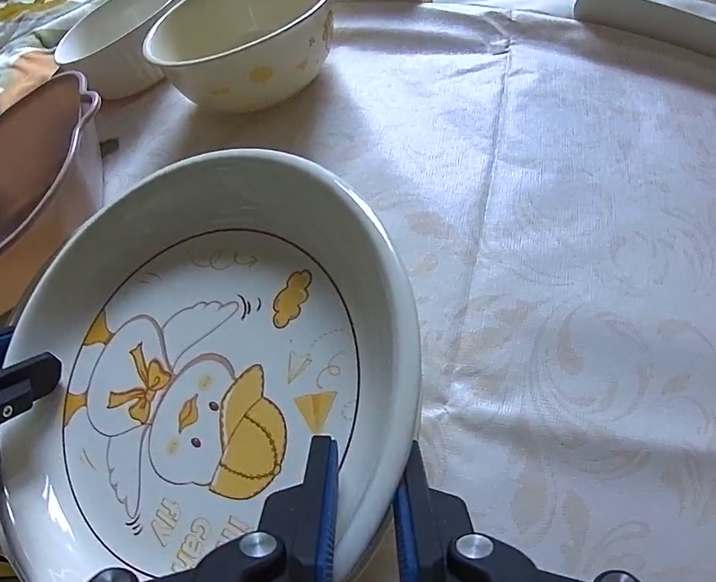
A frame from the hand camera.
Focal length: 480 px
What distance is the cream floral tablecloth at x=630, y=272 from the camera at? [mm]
173 millimetres.
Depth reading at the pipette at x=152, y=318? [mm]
Not in the image.
